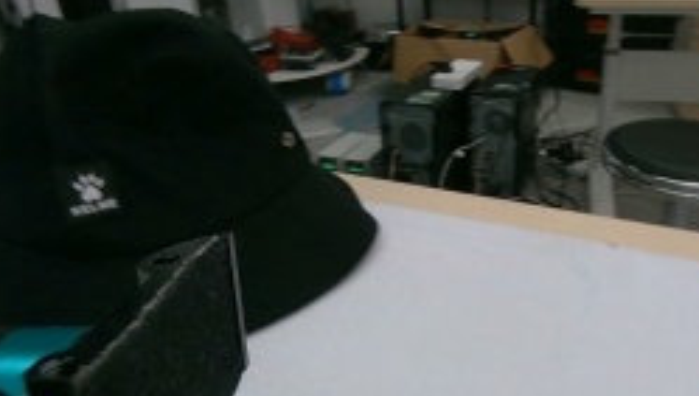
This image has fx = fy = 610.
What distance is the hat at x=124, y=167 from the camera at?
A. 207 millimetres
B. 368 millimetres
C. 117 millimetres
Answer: B.
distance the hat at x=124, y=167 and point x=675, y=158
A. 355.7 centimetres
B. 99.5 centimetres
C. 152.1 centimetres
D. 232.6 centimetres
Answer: B.
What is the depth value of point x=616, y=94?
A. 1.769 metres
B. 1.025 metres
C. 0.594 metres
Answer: A.
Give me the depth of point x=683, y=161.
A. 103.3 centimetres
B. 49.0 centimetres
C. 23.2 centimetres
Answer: A.
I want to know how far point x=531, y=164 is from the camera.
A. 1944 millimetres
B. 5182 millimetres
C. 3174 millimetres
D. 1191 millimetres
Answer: A.
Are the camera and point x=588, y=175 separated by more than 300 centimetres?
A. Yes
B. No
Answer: B.
